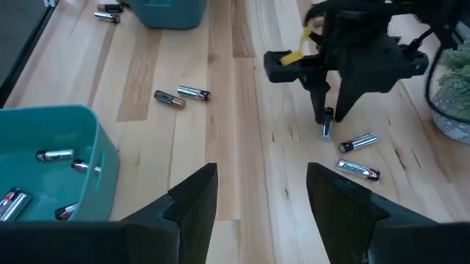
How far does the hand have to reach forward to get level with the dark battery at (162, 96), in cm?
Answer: 25.4
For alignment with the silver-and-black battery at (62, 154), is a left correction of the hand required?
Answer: Yes
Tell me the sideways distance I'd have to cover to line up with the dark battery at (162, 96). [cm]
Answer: 12.5 to the left
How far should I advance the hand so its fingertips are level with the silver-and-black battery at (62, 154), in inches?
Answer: 7.3
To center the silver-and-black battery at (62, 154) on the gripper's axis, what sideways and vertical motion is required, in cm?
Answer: 24.5 to the left, then 8.0 down
